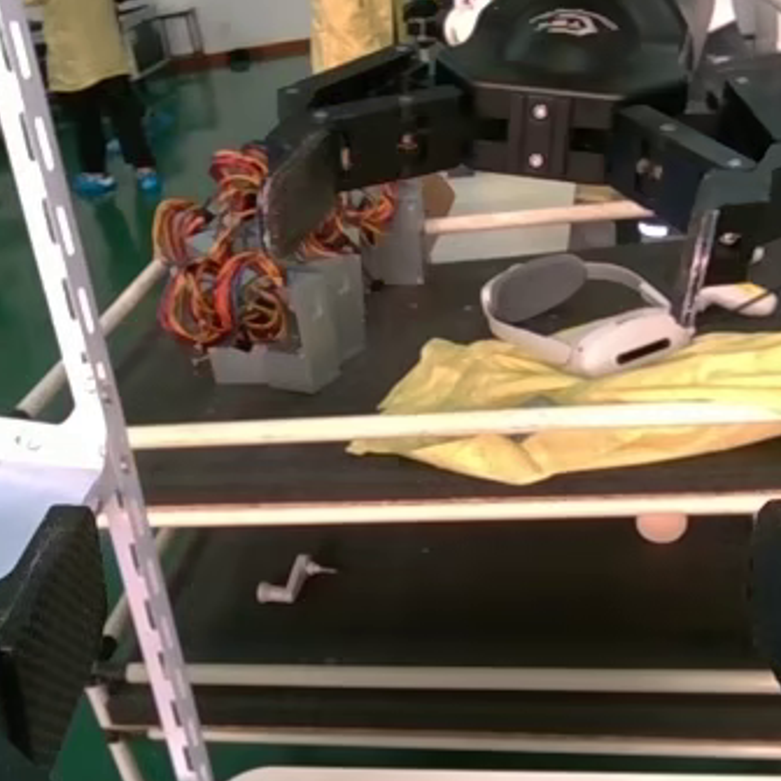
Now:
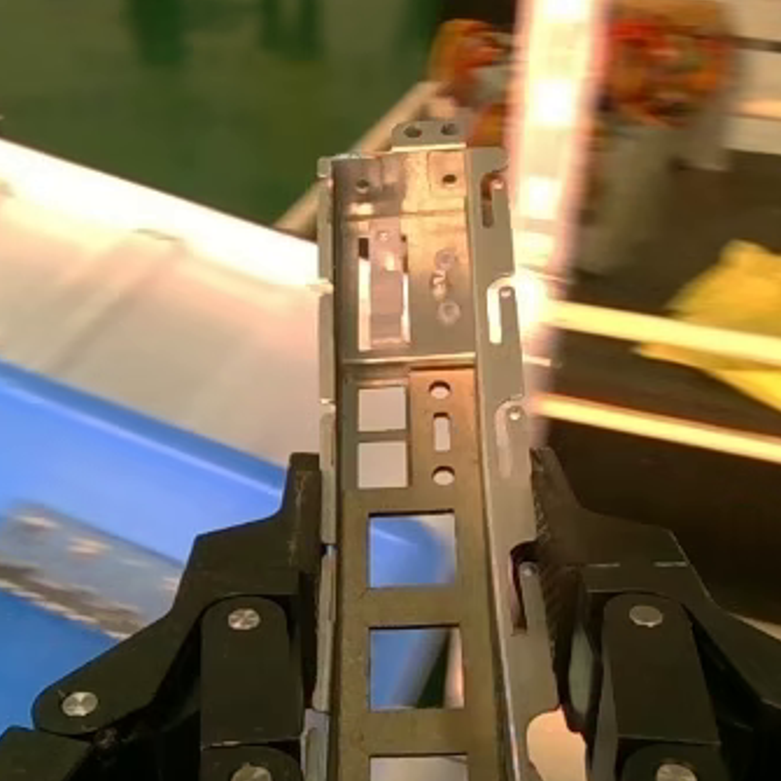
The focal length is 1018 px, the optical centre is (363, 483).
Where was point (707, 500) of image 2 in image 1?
[473, 571]
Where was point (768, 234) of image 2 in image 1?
[461, 329]
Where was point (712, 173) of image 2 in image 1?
[412, 287]
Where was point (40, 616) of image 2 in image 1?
out of view
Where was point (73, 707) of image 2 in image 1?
on the gripper
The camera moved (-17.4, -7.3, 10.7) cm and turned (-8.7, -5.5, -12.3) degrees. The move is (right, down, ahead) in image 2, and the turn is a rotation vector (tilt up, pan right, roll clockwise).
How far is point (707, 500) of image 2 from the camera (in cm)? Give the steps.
Match in image 1: (473, 571)
Lens distortion: small
Without the rotation = (473, 571) rotated by (8.7, 5.5, 12.3) degrees = (567, 450)
Parallax in x = 567 - 707 = -140 px
Pixels from centre = 567 - 363 = 204 px
Depth = (focal length × move right - pixels from centre × move ahead) / parallax = (1018 × (-17.4) - 204 × 10.7) / (-140) = (-17713.2 - 2182.8) / (-140) = -19896 / (-140) = 142.1 cm
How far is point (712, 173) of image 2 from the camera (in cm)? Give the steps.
Match in image 1: (412, 287)
Lens distortion: small
Without the rotation = (412, 287) rotated by (8.7, 5.5, 12.3) degrees = (574, 145)
Parallax in x = 574 - 712 = -138 px
Pixels from centre = 574 - 363 = 211 px
Depth = (focal length × move right - pixels from centre × move ahead) / parallax = (1018 × (-17.4) - 211 × 10.7) / (-138) = (-17713.2 - 2257.7) / (-138) = -19970.9 / (-138) = 144.7 cm
